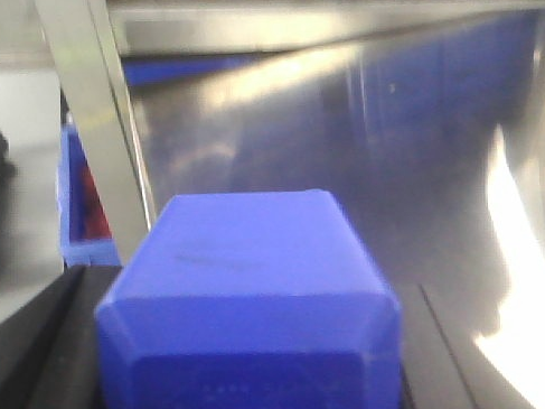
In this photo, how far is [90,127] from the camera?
1.883ft

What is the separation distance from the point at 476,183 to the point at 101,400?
1.283 ft

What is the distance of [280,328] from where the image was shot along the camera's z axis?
75 millimetres

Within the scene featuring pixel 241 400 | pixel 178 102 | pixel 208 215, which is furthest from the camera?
pixel 178 102

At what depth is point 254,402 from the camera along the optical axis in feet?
0.248

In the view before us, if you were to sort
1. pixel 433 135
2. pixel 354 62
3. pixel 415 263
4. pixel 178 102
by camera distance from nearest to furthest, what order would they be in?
pixel 415 263 → pixel 433 135 → pixel 178 102 → pixel 354 62

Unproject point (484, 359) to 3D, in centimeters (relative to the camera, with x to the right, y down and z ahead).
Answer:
(3.2, 2.4, 8.9)

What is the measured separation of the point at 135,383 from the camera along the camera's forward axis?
7.3cm

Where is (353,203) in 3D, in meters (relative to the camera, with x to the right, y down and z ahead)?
(0.059, -0.001, 0.413)

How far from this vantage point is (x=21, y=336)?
0.272ft

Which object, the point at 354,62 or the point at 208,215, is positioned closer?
the point at 208,215

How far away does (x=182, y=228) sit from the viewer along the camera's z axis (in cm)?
10.7

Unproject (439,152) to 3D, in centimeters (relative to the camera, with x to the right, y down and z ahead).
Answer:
(13.4, -4.2, 46.0)

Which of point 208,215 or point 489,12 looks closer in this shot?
point 208,215

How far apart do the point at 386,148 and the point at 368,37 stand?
227 millimetres

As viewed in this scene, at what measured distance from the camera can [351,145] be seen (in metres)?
0.476

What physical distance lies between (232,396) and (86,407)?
0.021m

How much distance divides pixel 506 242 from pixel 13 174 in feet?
5.466

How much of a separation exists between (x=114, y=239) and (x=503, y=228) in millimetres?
434

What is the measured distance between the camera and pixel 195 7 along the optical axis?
1.879ft

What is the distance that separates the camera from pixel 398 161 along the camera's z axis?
17.81 inches

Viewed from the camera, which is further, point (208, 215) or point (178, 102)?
point (178, 102)

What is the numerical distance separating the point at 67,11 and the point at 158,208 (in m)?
0.238
